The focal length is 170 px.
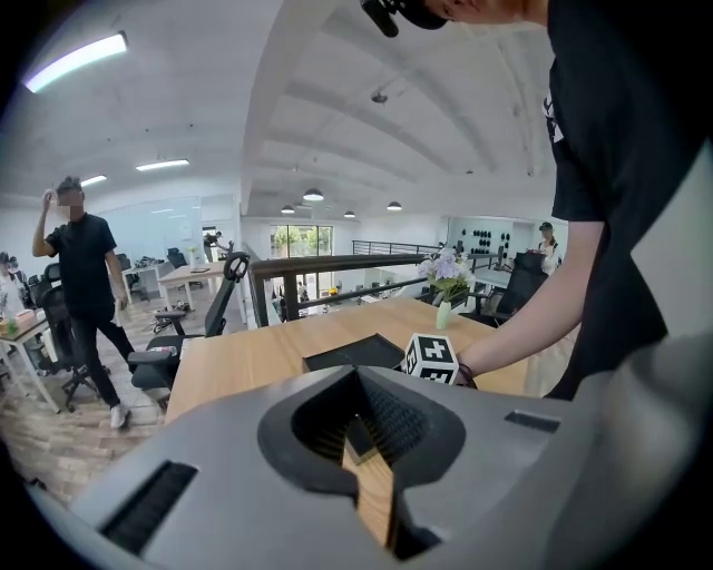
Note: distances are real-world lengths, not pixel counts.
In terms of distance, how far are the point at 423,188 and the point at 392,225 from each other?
1690 mm

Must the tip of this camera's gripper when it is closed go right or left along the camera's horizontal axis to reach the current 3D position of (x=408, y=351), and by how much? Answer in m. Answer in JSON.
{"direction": "right", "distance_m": 0.088}

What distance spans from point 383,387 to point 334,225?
22.102ft

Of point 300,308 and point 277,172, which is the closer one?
point 300,308

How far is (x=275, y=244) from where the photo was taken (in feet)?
18.665

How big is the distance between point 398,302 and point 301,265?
59.3 centimetres

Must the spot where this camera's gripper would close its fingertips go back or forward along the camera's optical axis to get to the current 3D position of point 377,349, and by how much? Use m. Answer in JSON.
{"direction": "forward", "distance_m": 0.348}

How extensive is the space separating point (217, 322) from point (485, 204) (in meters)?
6.057

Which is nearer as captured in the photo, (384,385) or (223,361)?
(384,385)

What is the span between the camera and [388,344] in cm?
47.1

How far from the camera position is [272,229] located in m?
5.599

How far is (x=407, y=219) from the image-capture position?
5.628m

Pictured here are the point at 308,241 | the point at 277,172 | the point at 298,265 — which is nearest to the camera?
the point at 298,265

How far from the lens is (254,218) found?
5210mm

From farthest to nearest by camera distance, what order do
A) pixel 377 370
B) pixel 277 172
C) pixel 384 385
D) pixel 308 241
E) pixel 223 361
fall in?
1. pixel 308 241
2. pixel 277 172
3. pixel 223 361
4. pixel 377 370
5. pixel 384 385

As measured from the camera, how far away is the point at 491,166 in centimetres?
315.5

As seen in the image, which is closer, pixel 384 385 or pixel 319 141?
pixel 384 385

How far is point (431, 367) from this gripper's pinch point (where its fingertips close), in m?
0.165

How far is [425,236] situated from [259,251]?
584.0 cm

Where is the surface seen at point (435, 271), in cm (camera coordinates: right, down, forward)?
(31.2, -5.8, 62.6)

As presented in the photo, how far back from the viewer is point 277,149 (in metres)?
3.133

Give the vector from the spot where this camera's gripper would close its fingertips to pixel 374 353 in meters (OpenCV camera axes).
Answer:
(0.045, 0.133, 0.332)

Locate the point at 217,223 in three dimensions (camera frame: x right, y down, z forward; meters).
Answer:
(-3.852, -1.753, 3.796)

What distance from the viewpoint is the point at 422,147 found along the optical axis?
3.193 metres

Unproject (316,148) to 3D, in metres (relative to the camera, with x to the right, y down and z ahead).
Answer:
(-0.924, -3.288, 3.335)

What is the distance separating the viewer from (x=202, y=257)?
10.903ft

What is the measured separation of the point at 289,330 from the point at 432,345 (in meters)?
0.572
